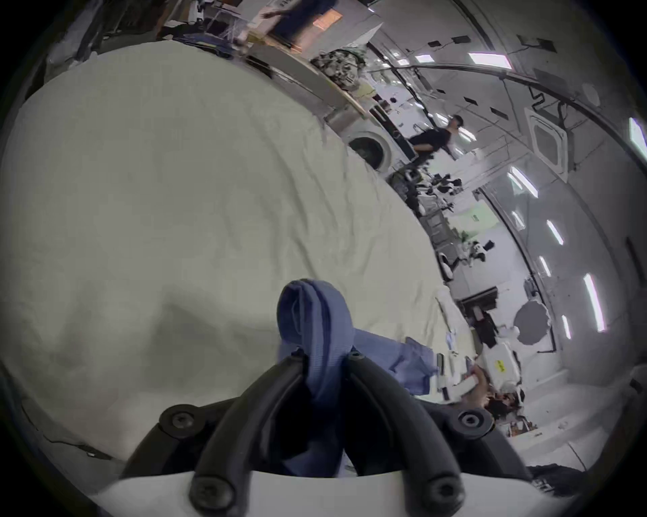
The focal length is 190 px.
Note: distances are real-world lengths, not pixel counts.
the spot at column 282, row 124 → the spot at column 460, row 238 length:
521.4 cm
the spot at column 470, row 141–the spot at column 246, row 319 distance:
903.1 cm
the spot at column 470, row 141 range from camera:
517.6 cm
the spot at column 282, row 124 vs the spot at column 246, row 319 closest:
The spot at column 246, row 319
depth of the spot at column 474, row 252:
325.5 cm
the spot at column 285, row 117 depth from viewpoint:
50.2 cm
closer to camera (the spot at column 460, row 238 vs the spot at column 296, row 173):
The spot at column 296, row 173
